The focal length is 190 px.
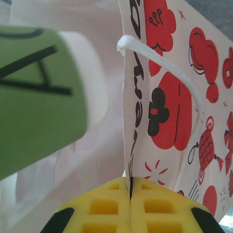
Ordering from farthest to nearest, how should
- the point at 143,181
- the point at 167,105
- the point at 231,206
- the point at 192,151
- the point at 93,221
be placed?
the point at 231,206 > the point at 192,151 > the point at 167,105 > the point at 143,181 > the point at 93,221

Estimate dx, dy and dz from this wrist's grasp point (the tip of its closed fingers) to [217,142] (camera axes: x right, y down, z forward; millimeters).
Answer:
(98, -7, 98)

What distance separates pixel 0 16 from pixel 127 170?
0.819m

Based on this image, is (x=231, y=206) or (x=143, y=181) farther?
(x=231, y=206)

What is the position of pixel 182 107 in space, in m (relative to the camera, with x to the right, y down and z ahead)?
(0.047, -0.006, 0.133)

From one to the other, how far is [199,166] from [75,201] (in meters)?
0.129

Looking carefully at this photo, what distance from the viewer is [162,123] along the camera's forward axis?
0.389 feet

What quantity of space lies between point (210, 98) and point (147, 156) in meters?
0.101

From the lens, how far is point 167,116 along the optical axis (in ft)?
0.399

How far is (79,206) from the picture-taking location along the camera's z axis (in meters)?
0.066

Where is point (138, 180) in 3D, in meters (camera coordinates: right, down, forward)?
(0.010, 0.029, 0.084)

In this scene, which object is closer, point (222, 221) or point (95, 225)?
point (95, 225)

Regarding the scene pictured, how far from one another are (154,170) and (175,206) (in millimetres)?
52

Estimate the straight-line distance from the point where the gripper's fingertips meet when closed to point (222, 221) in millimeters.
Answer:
262

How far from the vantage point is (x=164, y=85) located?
0.381 ft

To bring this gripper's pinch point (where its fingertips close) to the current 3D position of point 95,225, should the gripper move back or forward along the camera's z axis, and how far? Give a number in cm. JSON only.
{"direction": "back", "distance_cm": 3.5}

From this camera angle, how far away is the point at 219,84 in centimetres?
18.3

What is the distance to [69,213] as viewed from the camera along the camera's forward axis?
62 millimetres

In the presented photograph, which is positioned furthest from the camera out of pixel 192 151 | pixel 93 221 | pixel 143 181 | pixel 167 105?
pixel 192 151

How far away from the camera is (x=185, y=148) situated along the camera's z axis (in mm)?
141

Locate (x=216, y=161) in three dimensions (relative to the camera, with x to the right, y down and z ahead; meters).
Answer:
(0.105, 0.047, 0.192)

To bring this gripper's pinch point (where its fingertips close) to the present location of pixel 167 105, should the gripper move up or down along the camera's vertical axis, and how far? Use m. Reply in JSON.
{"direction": "up", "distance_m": 0.042}

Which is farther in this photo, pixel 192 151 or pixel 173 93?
pixel 192 151

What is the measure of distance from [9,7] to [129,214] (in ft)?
2.847

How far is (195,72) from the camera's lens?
148 mm

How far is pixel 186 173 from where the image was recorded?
14.5cm
